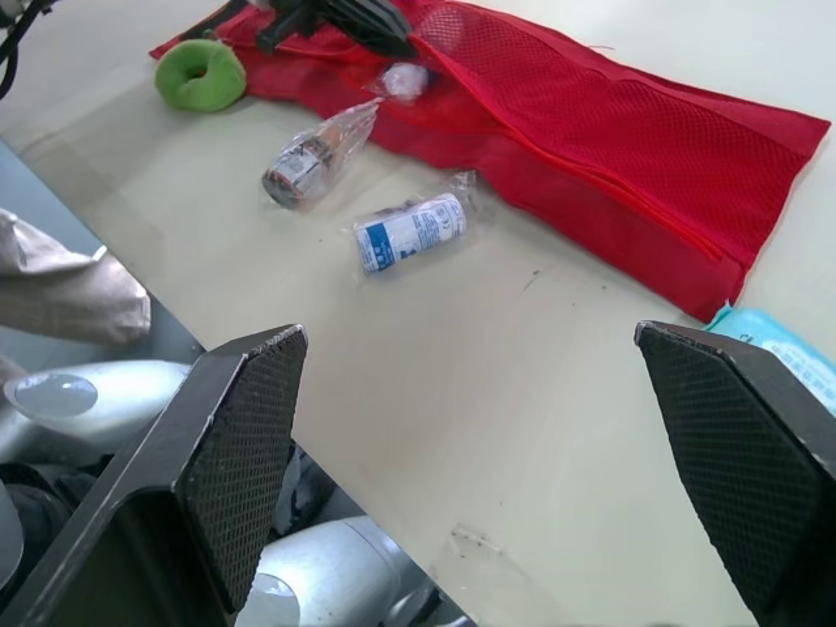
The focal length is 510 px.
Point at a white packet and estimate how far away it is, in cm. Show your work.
Pixel: (303, 173)
Opposite edges: (275, 201), (378, 98)
Span in the image = sqrt((378 - 275)^2 + (201 - 98)^2) = 146 px
Actual span: about 10.3 cm
Distance from the camera = focal length * actual span / span in the image = 510 * 10.3 / 146 = 36.0 cm
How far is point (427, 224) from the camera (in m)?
0.295
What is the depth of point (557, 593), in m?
0.210
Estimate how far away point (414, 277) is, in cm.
29.6
